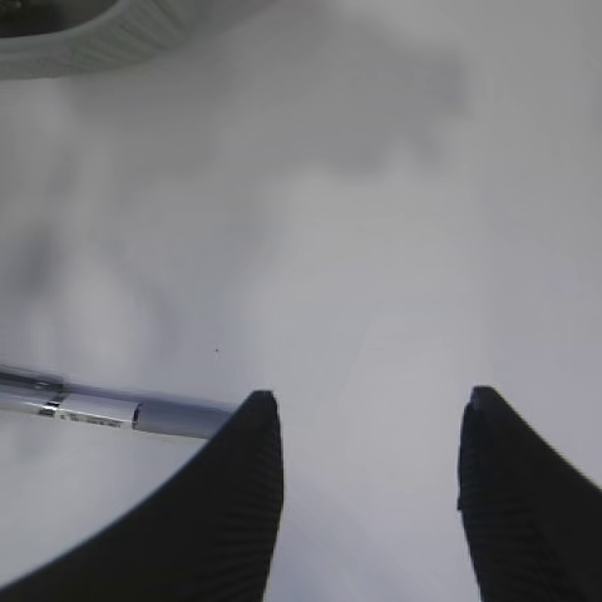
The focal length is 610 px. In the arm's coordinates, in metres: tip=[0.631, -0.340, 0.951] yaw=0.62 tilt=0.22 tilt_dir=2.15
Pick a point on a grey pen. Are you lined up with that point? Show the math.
Grey pen: pixel (11, 389)
Going straight down, the gripper lands at: (358, 261)
Gap right in the picture ≈ -0.150 m
Gap up in the picture ≈ -0.054 m
Picture right, in the arm's axes = (cos(yaw), sin(yaw)) = (cos(0.62), sin(0.62)) = (0.814, 0.581)
Picture up, in the arm's axes = (-sin(yaw), cos(yaw)) = (-0.581, 0.814)
Move = gap right × picture right + gap up × picture up = -0.150 × (0.814, 0.581) + (-0.054) × (-0.581, 0.814) = (-0.091, -0.131) m
Goal = tip + move = (0.631, -0.340) + (-0.091, -0.131) = (0.540, -0.471) m
Distance to move = √((-0.091)² + (-0.131)²) = 0.160 m
Lined up (within 0.02 m)? 0.160 ≥ 0.02, so no
